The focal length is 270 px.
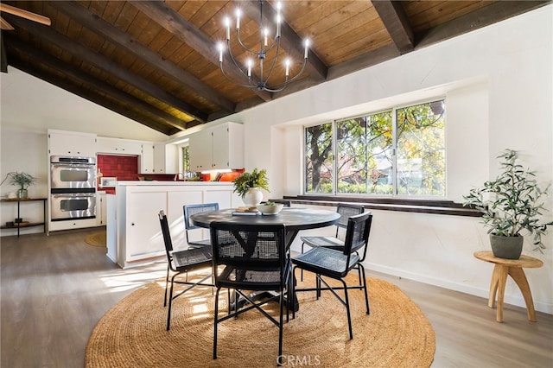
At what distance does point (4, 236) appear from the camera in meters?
5.50

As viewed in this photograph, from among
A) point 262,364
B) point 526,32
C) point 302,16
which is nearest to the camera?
point 262,364

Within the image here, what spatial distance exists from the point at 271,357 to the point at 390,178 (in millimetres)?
2641

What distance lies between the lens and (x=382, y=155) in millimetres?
3588

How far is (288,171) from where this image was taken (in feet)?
15.6

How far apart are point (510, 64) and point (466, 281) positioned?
6.48 feet

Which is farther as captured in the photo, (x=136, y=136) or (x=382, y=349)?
(x=136, y=136)

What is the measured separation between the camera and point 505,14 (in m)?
2.27

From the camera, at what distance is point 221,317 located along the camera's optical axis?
2168mm

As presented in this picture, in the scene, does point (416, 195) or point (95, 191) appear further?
point (95, 191)

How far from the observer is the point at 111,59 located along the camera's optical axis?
482 centimetres

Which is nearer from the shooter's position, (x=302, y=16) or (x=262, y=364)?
(x=262, y=364)

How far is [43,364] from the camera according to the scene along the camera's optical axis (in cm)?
160

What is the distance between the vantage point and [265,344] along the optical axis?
1790 millimetres

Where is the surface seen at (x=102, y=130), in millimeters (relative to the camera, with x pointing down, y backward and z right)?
(-1347, -6711, -4341)

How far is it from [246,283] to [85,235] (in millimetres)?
5440

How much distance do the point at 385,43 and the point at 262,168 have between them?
8.59 feet

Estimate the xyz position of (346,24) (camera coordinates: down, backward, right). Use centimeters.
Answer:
(-173, -291, 75)

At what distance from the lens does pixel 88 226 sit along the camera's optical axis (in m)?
6.13

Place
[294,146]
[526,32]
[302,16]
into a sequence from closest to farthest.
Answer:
1. [526,32]
2. [302,16]
3. [294,146]

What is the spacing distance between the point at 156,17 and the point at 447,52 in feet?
10.5

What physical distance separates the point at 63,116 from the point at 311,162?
19.3 ft

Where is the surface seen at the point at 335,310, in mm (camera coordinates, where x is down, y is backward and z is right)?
(1058, -2250, 495)
